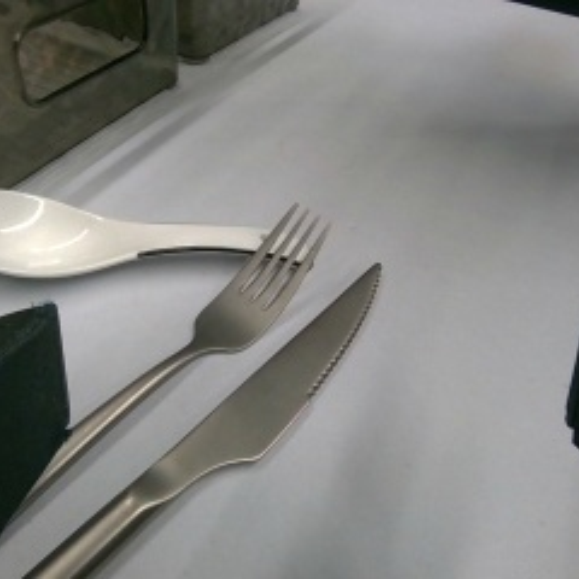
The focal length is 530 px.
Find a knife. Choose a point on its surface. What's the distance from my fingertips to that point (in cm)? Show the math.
Where the fingertips would meet: at (314, 324), depth ≈ 11.4 cm
Knife: at (247, 423), depth ≈ 16.4 cm
Ahead = object depth - fingertip depth = 16.4 - 11.4 = 5.0 cm
Right of the fingertips ≈ -1.7 cm
Down from the fingertips ≈ 3.4 cm
Distance = √(ahead² + right² + down²) = √(5.0² + (-1.7)² + 3.4²) = 6.3 cm
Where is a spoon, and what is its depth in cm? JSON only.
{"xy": [15, 232], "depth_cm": 19.5}
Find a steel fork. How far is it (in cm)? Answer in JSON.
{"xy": [242, 310], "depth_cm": 19.5}
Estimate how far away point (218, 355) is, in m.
0.183
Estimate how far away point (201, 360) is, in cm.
18.0
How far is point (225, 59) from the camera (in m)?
0.343
